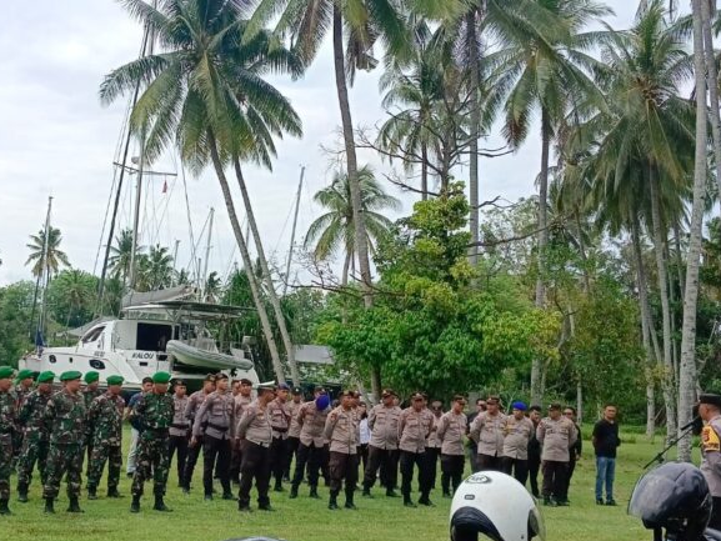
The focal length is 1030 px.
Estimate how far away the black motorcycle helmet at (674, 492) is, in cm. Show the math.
Opposite edges: (630, 499), (711, 499)
Actual size ≈ 30.9 cm
Size in the image = 711 - 630 = 81 px
Distance from the camera = focal length * actual size / size in the image = 1030 * 30.9 / 81 = 392.9 cm
